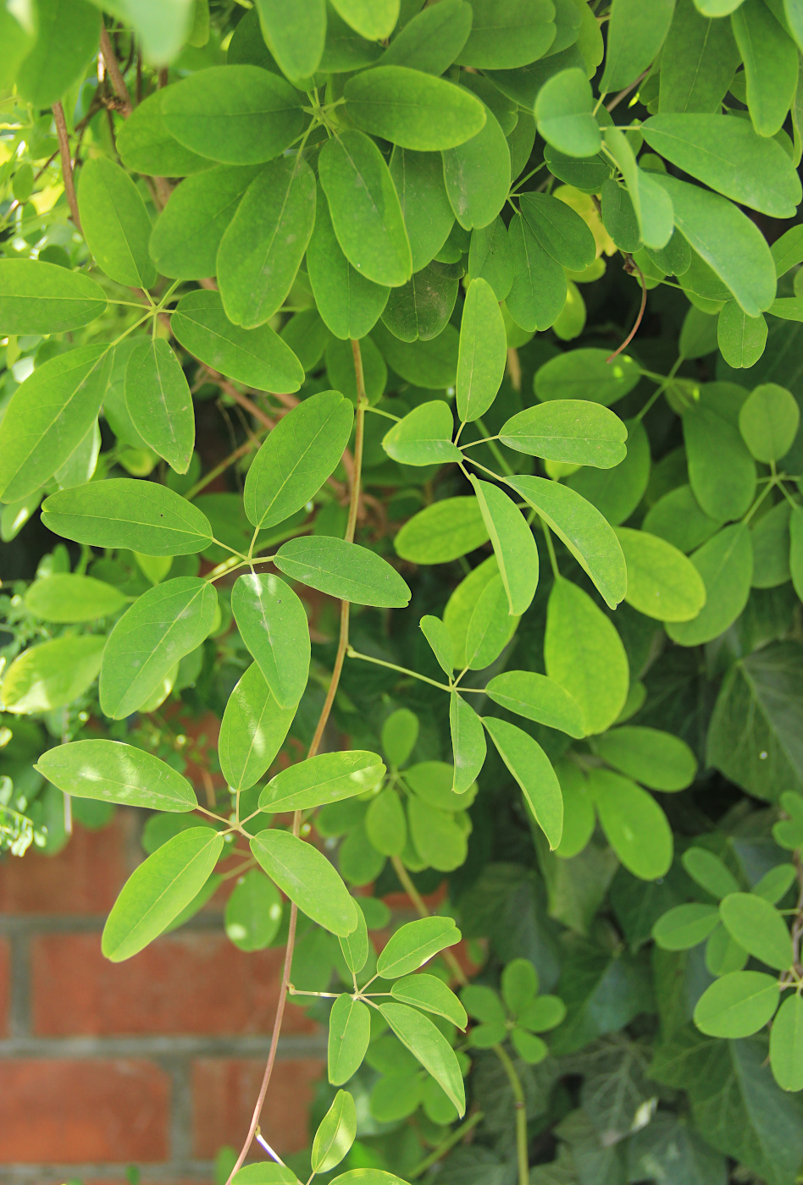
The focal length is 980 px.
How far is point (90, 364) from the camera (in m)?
0.310
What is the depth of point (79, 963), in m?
0.708
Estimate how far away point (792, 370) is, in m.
0.453
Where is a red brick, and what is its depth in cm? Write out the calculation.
Pixel: (156, 989)
Endpoints: (35, 983), (305, 1015)
Size in the image = √((305 - 35)² + (1015 - 983)²) = 272 px
Real size ≈ 19.5 cm
Depth = focal length × real size / size in the image = 980 × 19.5 / 272 = 70.3 cm
